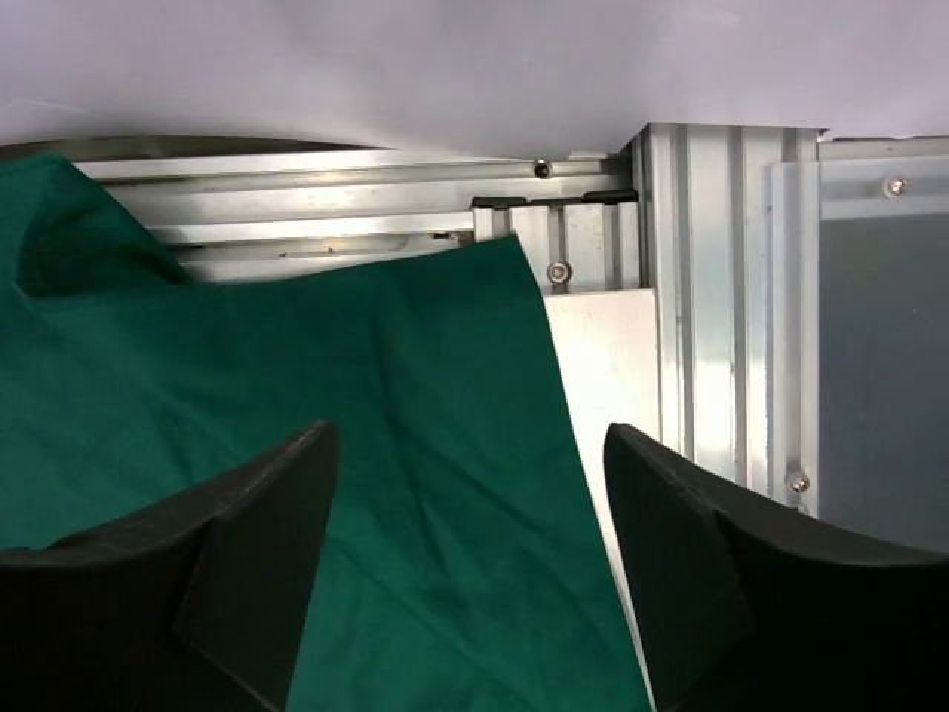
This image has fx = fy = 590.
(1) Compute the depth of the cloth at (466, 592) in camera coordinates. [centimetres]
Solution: Its depth is about 30.6 cm.
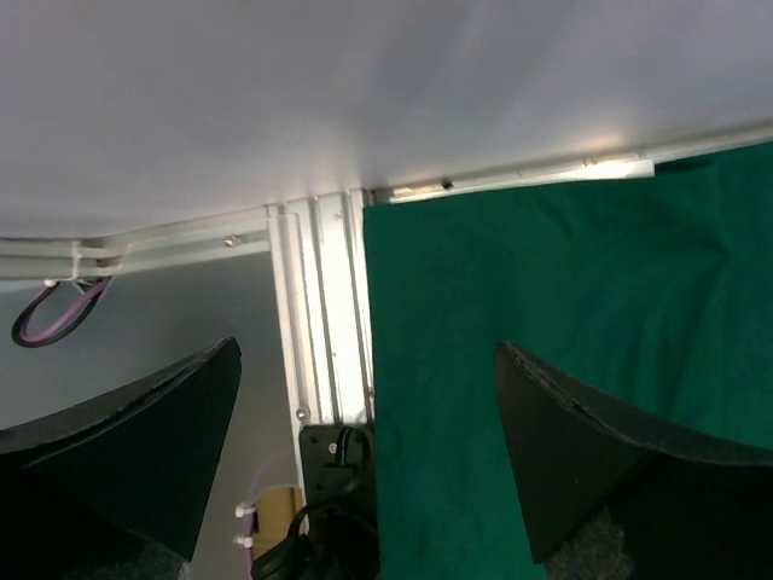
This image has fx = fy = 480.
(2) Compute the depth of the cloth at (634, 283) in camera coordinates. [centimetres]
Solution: Its depth is about 32.4 cm.
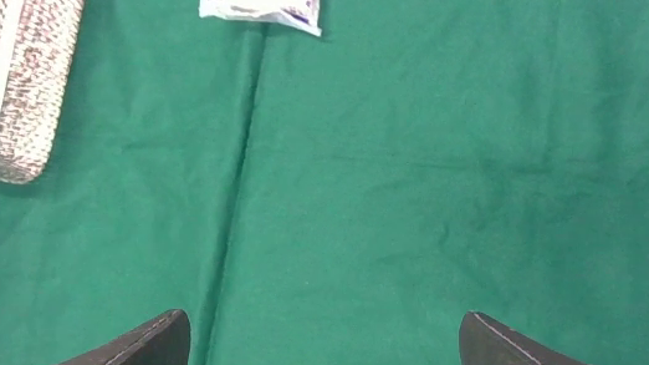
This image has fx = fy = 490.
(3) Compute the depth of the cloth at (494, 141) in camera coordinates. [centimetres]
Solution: Its depth is about 33.4 cm.
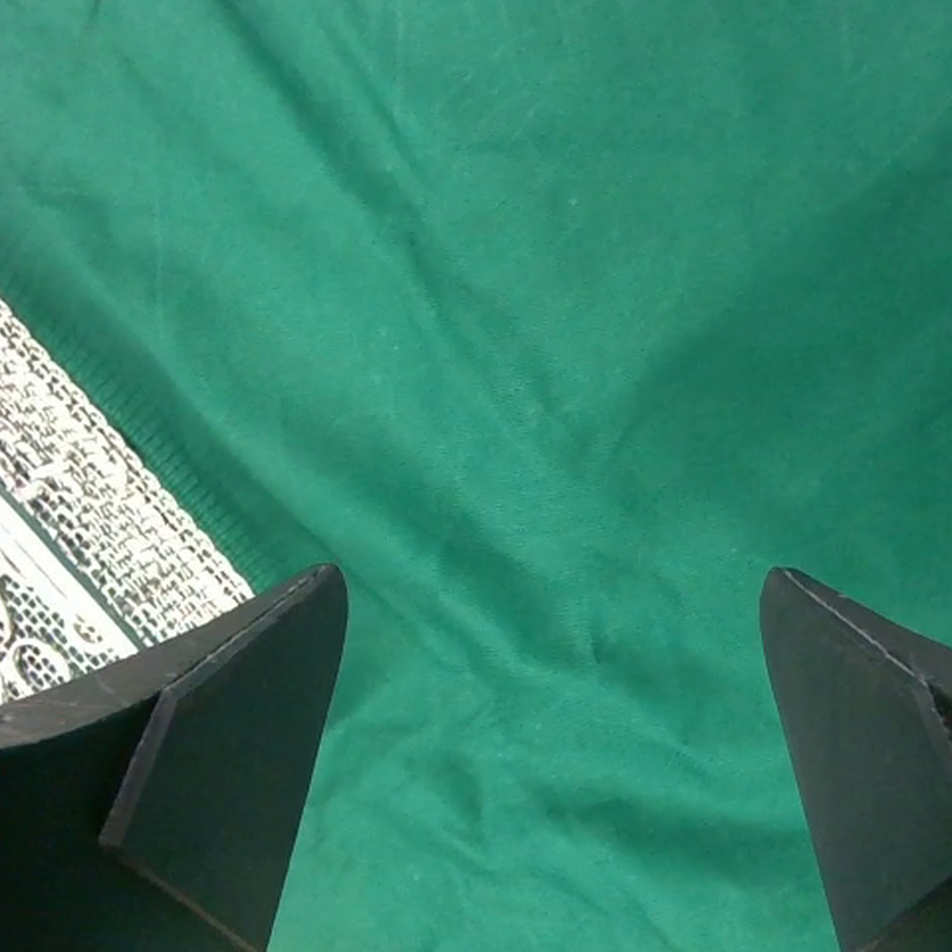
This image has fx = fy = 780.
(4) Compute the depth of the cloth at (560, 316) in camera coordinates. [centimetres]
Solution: Its depth is about 23.4 cm.
